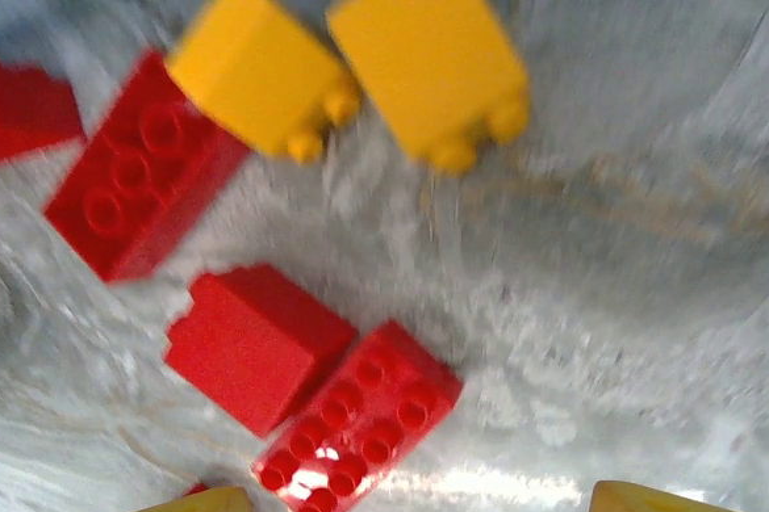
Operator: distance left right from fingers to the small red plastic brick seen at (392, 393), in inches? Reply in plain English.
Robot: Should be 0.3 inches left.
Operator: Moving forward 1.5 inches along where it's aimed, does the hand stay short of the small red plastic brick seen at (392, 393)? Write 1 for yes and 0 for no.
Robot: 1
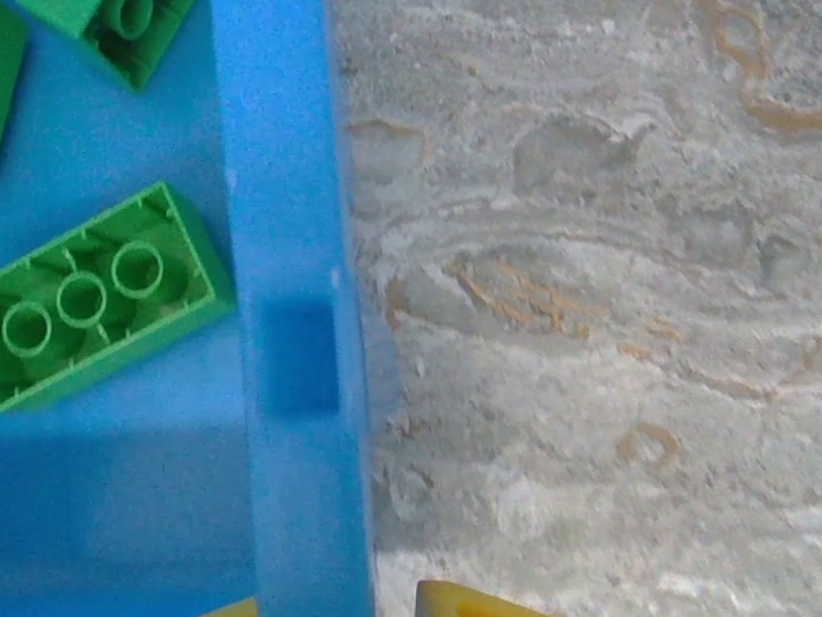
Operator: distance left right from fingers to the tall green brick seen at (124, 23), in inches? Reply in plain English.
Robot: Should be 2.3 inches left.
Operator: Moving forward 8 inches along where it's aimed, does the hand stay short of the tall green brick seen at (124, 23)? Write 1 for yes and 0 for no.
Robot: 0
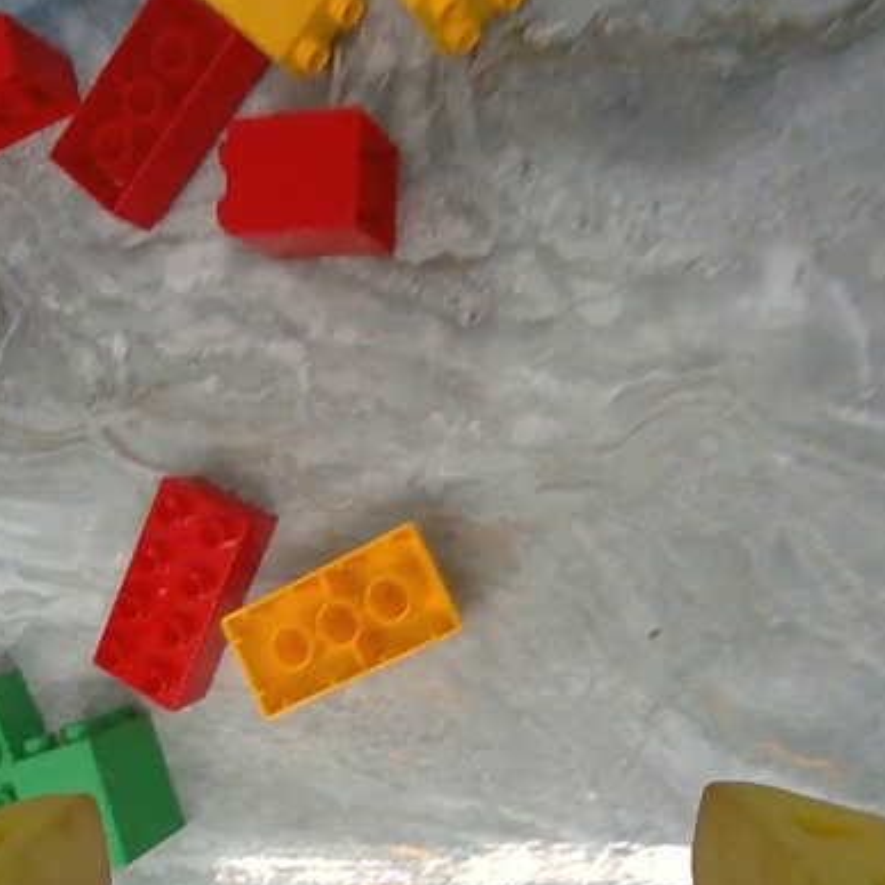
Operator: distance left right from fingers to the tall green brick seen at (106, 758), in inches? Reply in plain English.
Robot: Should be 3.3 inches left.
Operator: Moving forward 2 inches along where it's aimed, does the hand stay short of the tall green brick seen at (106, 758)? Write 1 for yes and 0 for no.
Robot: 1
